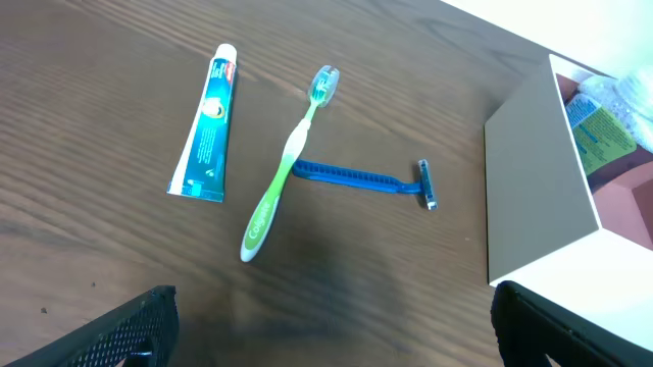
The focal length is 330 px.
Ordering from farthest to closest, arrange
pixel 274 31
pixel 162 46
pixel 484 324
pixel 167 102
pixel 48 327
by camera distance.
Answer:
1. pixel 274 31
2. pixel 162 46
3. pixel 167 102
4. pixel 484 324
5. pixel 48 327

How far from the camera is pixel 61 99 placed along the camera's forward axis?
0.229 metres

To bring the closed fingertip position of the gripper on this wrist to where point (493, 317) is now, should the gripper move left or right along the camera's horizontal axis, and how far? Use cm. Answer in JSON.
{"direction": "right", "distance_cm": 4.7}

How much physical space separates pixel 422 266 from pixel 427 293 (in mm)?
19

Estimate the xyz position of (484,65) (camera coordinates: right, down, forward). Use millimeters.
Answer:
(205, -157, 435)

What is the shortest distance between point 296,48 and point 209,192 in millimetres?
195

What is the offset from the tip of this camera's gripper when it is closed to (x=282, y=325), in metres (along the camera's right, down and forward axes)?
(-0.026, 0.048, 0.095)

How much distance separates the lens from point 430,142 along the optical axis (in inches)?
12.45

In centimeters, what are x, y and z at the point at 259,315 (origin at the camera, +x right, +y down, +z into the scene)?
(-4.0, 7.5, 19.0)

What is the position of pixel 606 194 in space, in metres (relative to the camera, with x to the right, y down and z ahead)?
(0.295, 0.010, 0.348)

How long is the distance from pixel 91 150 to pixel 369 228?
19.6cm

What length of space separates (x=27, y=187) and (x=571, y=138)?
1.113 feet

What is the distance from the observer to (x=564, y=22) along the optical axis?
0.513m

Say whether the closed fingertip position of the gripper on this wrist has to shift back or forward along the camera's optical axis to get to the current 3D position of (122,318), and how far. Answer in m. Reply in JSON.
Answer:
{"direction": "back", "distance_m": 0.019}

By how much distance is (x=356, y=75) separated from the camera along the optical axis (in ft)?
1.116

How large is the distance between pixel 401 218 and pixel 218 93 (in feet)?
0.548

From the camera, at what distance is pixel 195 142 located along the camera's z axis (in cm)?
22.3

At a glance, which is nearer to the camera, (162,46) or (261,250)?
(261,250)

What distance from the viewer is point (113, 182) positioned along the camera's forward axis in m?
0.207

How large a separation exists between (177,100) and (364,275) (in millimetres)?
194

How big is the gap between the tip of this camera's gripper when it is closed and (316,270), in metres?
0.121

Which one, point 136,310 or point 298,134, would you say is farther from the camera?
point 298,134

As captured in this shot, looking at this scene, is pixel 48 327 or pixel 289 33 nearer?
pixel 48 327

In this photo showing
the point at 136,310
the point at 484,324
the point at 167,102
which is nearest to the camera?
the point at 136,310

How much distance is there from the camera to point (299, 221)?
230mm

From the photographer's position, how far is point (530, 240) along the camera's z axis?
0.219 metres

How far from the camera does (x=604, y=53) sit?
1.767 feet
